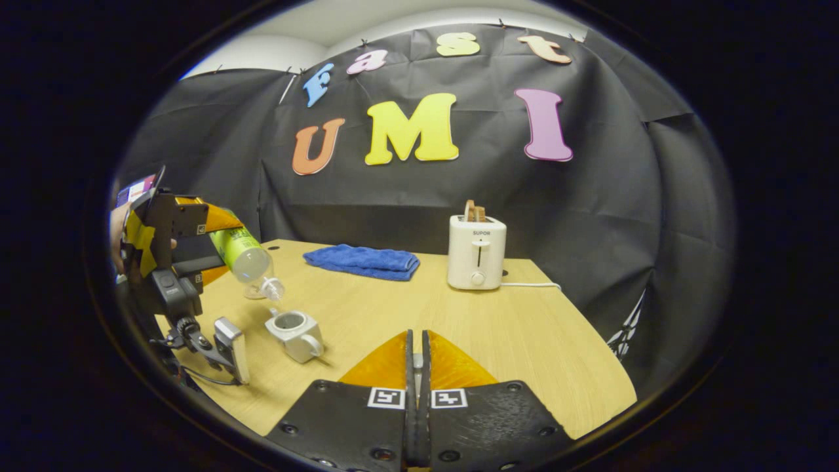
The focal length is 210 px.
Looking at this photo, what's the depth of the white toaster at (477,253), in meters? about 0.412 m
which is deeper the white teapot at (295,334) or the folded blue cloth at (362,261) the folded blue cloth
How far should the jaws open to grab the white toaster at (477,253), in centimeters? about 12.0 cm
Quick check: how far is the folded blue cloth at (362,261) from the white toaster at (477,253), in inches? about 12.6 in
